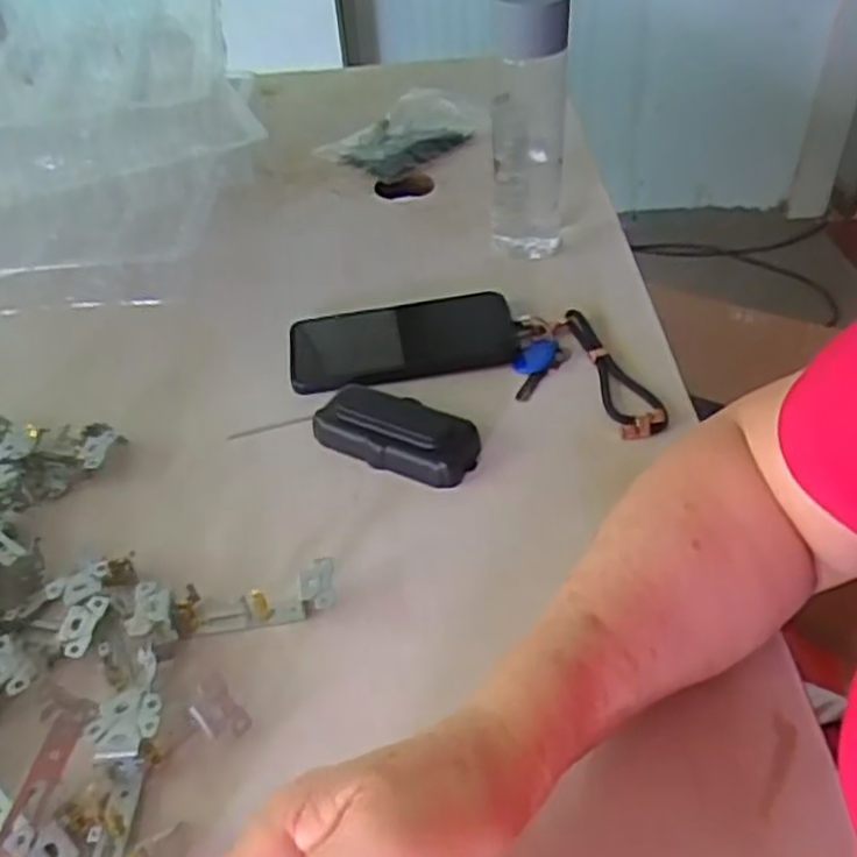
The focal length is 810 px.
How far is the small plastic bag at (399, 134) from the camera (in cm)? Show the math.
Edges: (316, 153), (483, 116)
Real size: about 18.5 cm
Size in pixels = sqrt((483 - 316)^2 + (153 - 116)^2) = 171 px
Depth = focal length * real size / size in pixels = 810 * 18.5 / 171 = 87.6 cm
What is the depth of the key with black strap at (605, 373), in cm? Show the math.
Edges: (515, 321), (665, 428)
Real size: about 12.8 cm
Size in pixels = sqrt((665 - 515)^2 + (428 - 321)^2) = 184 px
Depth = focal length * real size / size in pixels = 810 * 12.8 / 184 = 56.3 cm
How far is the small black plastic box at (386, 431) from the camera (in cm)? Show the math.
Edges: (317, 411), (477, 463)
Real size: about 11.0 cm
Size in pixels = sqrt((477 - 317)^2 + (463 - 411)^2) = 168 px
Depth = focal length * real size / size in pixels = 810 * 11.0 / 168 = 53.0 cm
